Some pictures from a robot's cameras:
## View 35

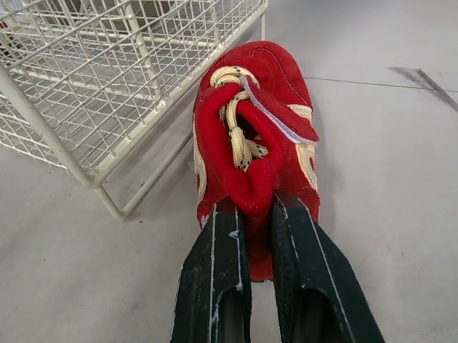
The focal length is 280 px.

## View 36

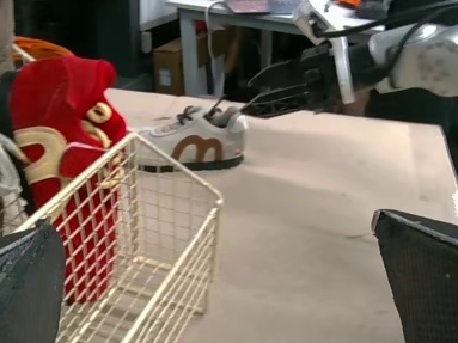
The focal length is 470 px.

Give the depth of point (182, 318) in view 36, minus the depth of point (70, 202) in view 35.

18.8 cm

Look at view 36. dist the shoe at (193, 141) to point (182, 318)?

23.1 cm

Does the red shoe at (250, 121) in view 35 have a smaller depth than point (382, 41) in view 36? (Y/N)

Y

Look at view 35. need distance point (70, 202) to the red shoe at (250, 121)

12.7 cm

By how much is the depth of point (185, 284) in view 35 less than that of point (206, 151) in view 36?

48.0 cm

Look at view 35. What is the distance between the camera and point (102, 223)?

15.8 cm

